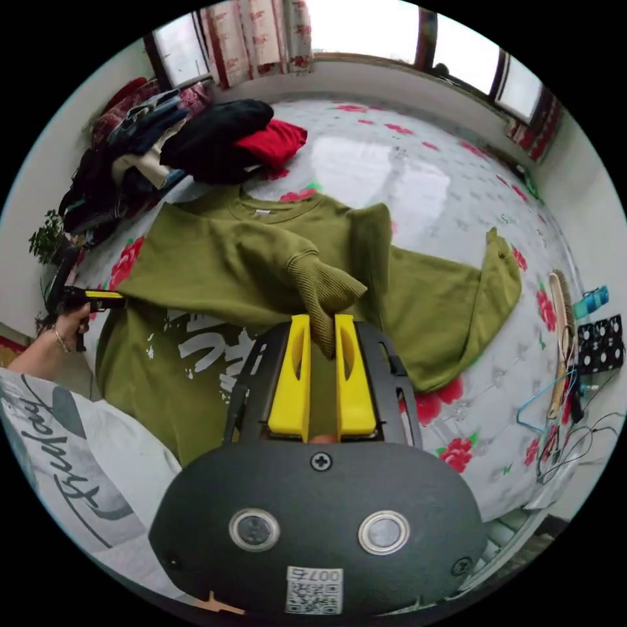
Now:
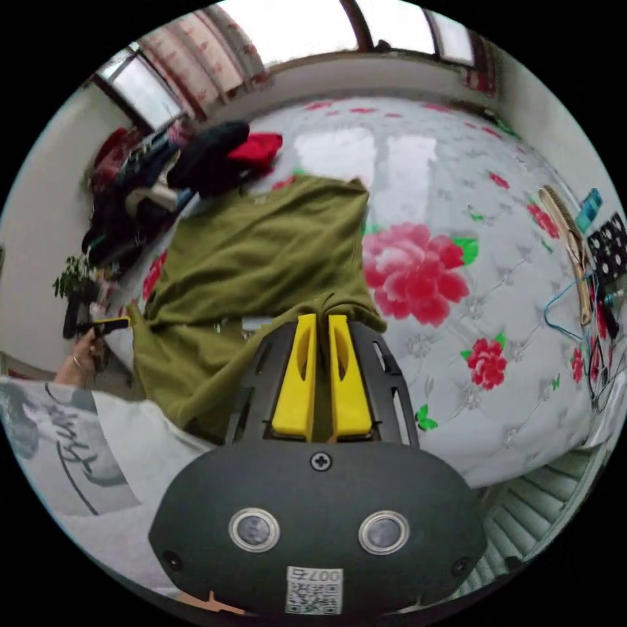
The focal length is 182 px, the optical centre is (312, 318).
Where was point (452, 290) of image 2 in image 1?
[448, 391]
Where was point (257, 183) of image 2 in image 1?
[262, 185]
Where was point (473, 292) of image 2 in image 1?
[466, 395]
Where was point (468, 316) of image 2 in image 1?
[453, 418]
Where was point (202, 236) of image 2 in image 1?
[184, 240]
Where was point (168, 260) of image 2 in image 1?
[140, 258]
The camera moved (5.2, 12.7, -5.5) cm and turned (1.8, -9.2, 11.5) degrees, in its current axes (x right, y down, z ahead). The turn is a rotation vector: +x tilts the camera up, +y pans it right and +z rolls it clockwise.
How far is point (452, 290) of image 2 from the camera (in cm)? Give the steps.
Same point in image 1: (448, 391)
Lens distortion: too large to triangulate
Depth ≈ 25.9 cm
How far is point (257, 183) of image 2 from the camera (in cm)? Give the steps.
Same point in image 1: (262, 185)
Lens distortion: too large to triangulate
Depth ≈ 49.8 cm
